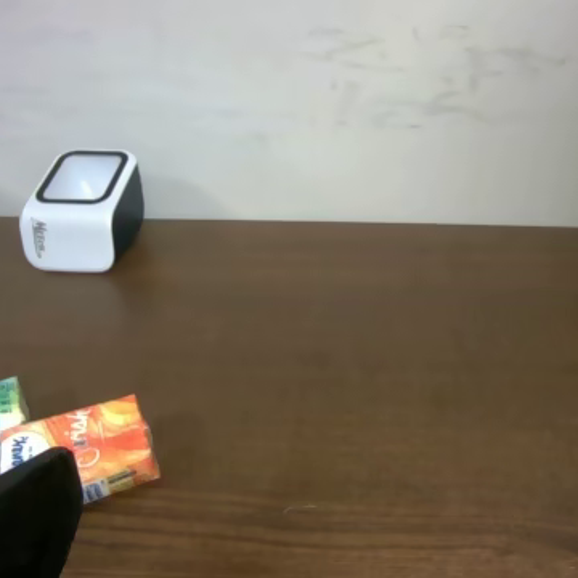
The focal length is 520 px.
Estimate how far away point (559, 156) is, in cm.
58.9
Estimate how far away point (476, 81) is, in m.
0.550
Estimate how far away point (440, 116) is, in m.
0.570
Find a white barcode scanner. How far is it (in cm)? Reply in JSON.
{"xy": [82, 215], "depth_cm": 48.5}
